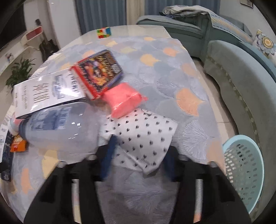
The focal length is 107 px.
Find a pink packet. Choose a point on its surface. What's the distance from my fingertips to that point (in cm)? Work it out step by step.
Where the fingertips would meet: at (138, 141), depth: about 12.9 cm
Pink packet: at (124, 99), depth: about 13.0 cm
Forward = object depth - fingertip depth = 13.0 - 12.9 = 0.1 cm
Right of the fingertips: about -1.8 cm
Down from the fingertips: about -5.1 cm
Distance = sqrt(forward^2 + right^2 + down^2) = sqrt(0.1^2 + (-1.8)^2 + (-5.1)^2) = 5.4 cm
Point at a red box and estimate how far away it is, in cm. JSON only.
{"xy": [100, 72], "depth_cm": 14.6}
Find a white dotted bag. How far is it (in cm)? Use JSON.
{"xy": [143, 137], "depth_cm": 10.5}
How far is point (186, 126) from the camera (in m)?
0.131
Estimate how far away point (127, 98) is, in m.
0.132
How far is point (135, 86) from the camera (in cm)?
18.1
